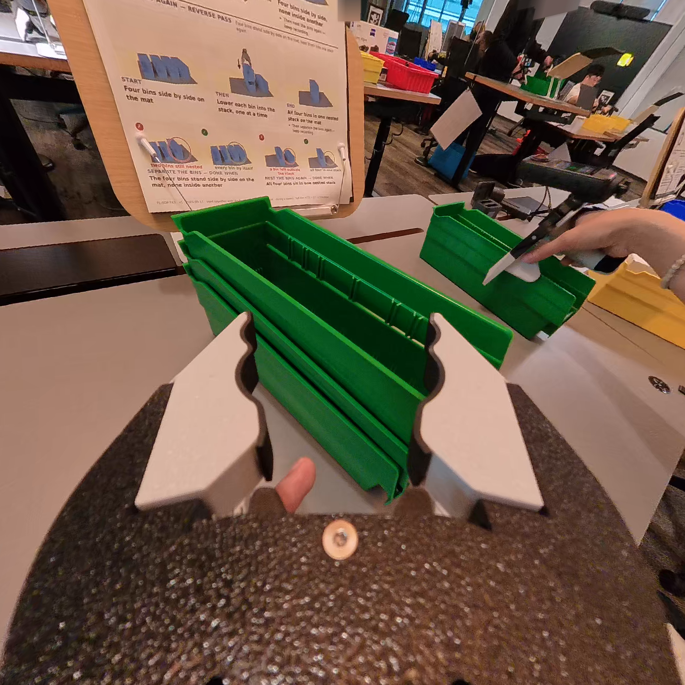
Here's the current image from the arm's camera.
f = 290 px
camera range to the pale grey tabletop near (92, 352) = 32 cm.
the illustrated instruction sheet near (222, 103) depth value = 33 cm.
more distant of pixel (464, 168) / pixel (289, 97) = Pixel (464, 168).
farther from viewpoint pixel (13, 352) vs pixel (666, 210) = Pixel (666, 210).
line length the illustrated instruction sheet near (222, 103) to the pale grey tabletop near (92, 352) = 32 cm.
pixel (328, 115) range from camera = 40 cm.
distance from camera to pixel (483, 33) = 302 cm.
